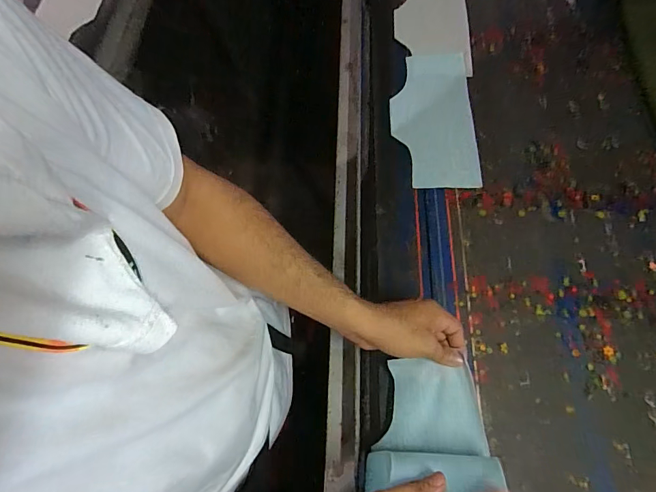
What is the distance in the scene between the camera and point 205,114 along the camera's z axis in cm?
136.3

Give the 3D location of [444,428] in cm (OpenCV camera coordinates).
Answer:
(13.2, 20.7, 43.0)

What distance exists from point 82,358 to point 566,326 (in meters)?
0.530

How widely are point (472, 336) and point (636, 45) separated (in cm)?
62.0

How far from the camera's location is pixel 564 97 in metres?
0.639

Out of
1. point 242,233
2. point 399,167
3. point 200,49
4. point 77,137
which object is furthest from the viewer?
point 200,49

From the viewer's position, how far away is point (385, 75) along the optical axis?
26.73 inches

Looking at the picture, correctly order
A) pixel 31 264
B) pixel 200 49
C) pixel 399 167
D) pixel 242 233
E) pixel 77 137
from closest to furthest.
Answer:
pixel 31 264 → pixel 77 137 → pixel 242 233 → pixel 399 167 → pixel 200 49

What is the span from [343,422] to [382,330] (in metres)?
0.149

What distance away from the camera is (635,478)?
427mm

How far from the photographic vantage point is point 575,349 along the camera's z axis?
0.483 metres

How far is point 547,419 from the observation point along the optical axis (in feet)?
1.489

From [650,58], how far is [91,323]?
0.903 meters

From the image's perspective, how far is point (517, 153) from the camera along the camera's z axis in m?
0.599

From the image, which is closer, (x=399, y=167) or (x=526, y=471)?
(x=526, y=471)

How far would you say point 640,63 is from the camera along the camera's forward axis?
2.169 ft

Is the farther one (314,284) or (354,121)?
(354,121)

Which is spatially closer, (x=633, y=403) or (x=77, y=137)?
(x=77, y=137)

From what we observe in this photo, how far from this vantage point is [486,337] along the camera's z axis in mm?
492

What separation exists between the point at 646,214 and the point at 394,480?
51.7cm

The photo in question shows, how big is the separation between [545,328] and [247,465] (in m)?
0.404

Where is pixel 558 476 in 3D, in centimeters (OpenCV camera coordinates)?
(26.1, 26.1, 43.1)

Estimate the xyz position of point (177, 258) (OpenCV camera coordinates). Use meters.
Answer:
(-0.116, 0.010, 0.295)
